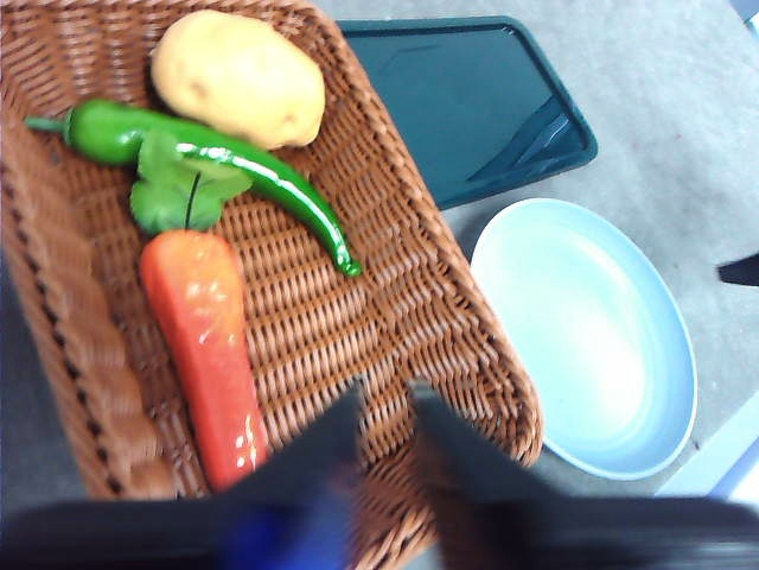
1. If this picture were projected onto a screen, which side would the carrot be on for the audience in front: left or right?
Left.
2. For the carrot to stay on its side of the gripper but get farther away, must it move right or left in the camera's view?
Left.
